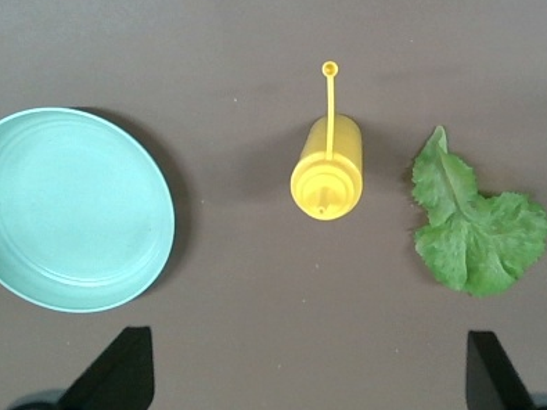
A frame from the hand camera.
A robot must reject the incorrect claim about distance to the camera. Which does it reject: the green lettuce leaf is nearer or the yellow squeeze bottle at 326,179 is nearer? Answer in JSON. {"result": "the green lettuce leaf is nearer"}
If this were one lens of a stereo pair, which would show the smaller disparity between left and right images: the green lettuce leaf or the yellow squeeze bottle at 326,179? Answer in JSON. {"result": "the green lettuce leaf"}
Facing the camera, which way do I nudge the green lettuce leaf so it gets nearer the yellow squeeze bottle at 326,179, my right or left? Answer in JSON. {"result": "right"}
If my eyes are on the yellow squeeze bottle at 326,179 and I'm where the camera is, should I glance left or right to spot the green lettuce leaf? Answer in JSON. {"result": "right"}
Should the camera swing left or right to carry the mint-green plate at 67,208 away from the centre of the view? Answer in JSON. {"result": "right"}
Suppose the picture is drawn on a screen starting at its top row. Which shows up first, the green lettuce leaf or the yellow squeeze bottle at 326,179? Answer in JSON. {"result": "the yellow squeeze bottle"}
